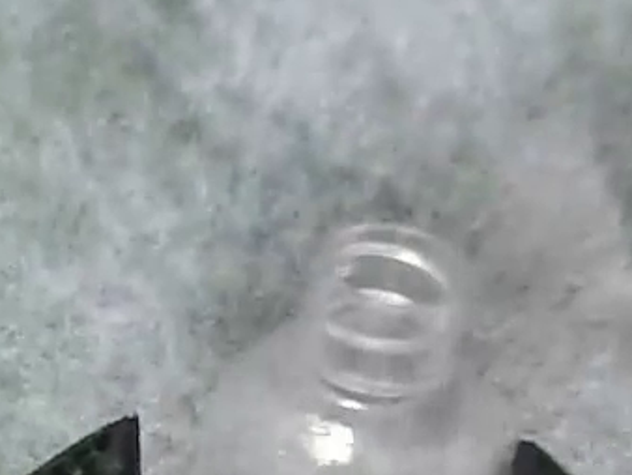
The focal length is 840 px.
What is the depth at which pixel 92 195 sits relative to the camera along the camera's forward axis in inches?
4.63

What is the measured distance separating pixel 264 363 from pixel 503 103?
0.050 metres

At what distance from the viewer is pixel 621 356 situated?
0.456 ft

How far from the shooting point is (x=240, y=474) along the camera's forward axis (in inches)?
5.15

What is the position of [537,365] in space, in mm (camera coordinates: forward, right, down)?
(139, 36, 21)

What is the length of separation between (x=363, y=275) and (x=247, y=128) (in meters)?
0.027

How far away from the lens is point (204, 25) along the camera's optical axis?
0.351 ft

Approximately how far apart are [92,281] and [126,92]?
30 mm

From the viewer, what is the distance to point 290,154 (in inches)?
4.60

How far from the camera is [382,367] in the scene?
0.124m

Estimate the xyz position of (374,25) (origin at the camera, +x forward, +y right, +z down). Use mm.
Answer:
(109, 7, -26)

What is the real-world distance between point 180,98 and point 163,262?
2.6 cm

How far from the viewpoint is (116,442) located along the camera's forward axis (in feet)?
0.392

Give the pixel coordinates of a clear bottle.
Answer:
[369,431]

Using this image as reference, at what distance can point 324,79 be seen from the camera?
0.112 metres
